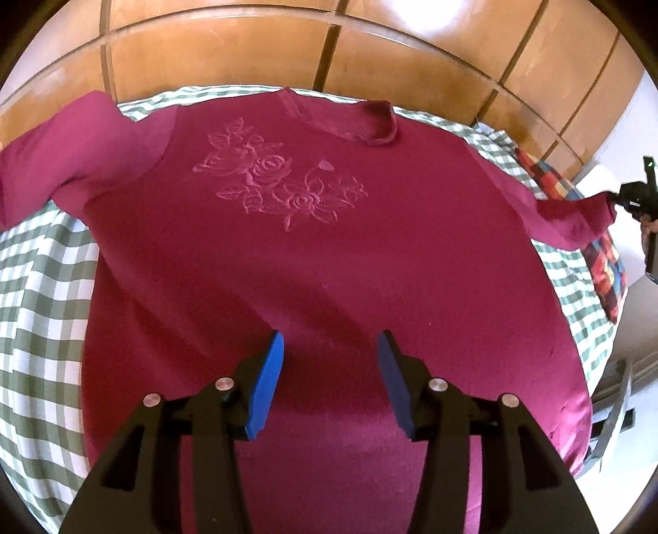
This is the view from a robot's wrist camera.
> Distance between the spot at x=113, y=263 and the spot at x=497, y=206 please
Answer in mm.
Around 337 mm, point to point.
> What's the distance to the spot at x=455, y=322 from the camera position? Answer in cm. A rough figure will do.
About 14 cm.
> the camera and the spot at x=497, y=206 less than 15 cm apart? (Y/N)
N.
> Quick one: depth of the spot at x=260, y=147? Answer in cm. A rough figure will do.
Looks like 18 cm.
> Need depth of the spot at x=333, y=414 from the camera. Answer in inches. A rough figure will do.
About 4 in.
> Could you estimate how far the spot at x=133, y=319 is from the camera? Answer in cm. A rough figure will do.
I'd estimate 10 cm.
